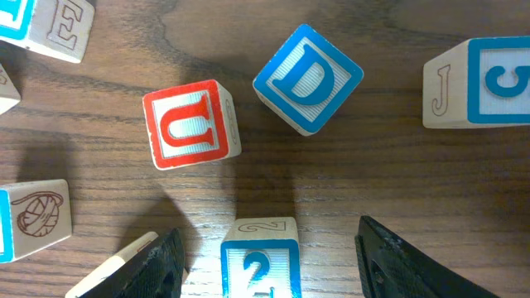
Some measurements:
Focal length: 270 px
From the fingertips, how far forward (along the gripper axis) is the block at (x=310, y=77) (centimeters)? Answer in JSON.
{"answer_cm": 2.8}
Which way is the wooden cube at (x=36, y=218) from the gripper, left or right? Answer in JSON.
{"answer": "left"}
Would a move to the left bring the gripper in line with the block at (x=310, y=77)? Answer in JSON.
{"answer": false}
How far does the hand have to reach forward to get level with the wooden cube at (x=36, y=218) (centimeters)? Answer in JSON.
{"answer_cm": 2.2}
